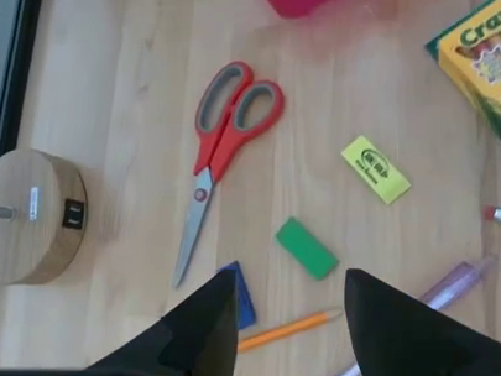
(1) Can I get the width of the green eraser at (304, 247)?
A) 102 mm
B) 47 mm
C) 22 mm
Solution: C
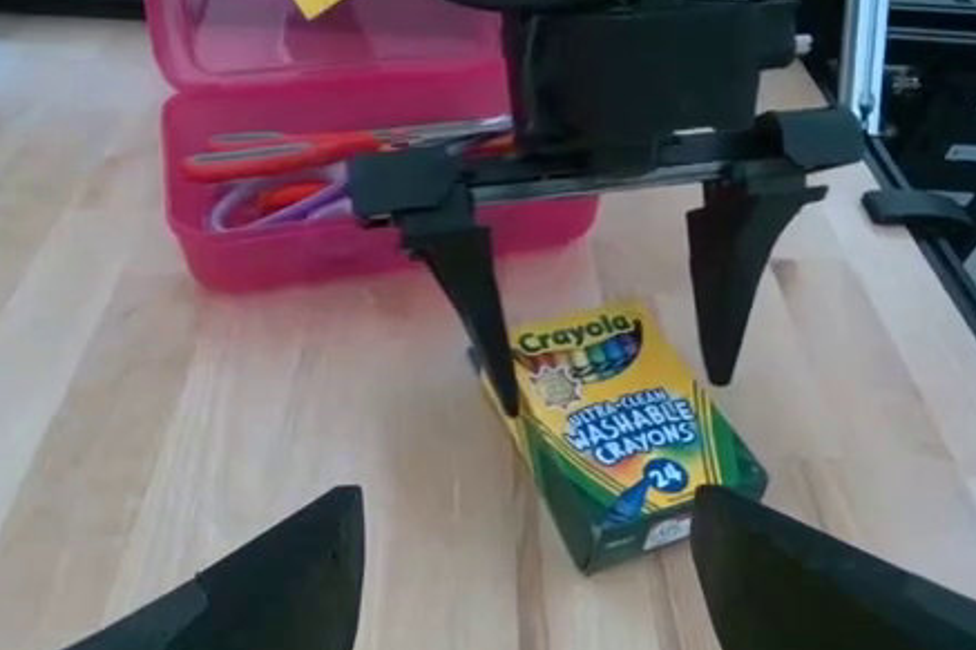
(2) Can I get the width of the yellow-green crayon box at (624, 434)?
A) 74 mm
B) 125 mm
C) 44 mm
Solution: A
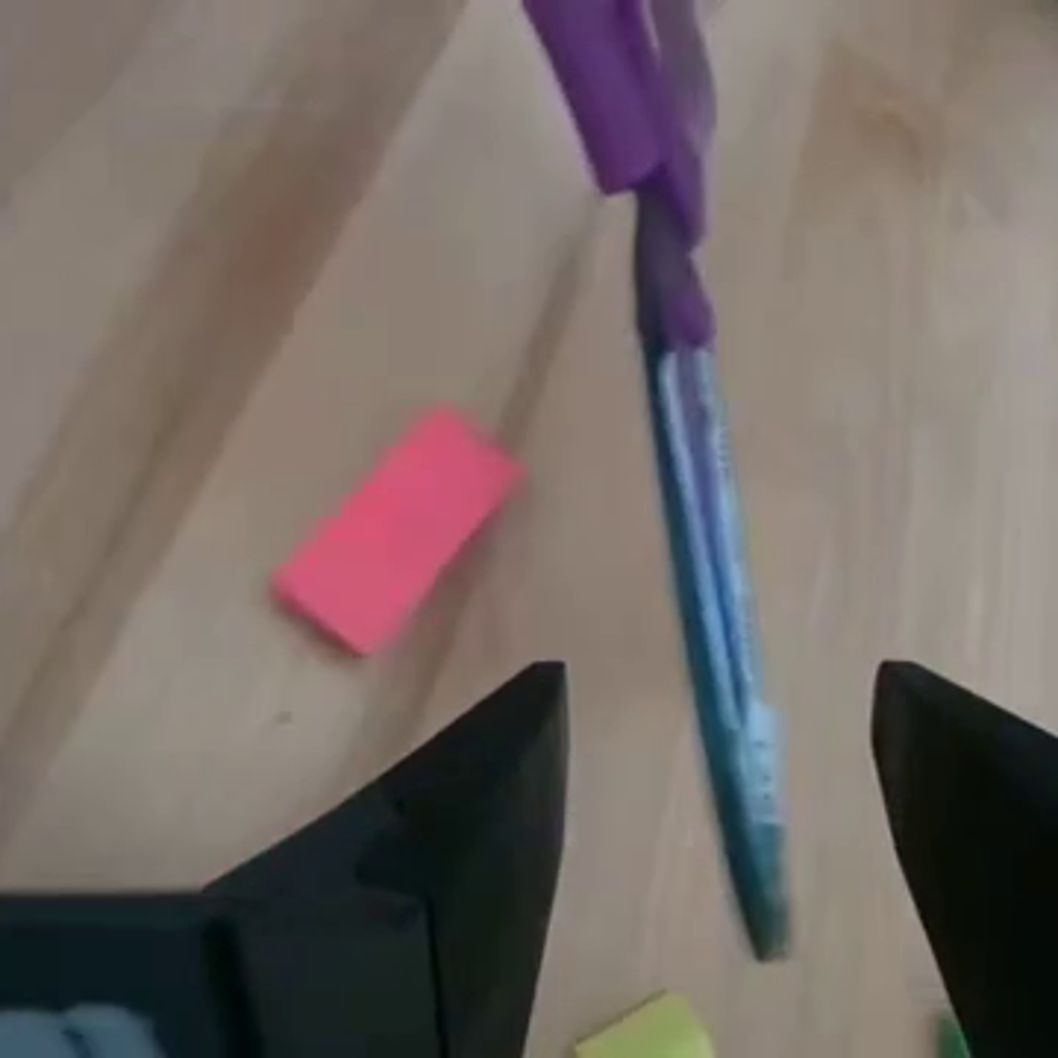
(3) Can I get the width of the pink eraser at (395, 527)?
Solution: 20 mm
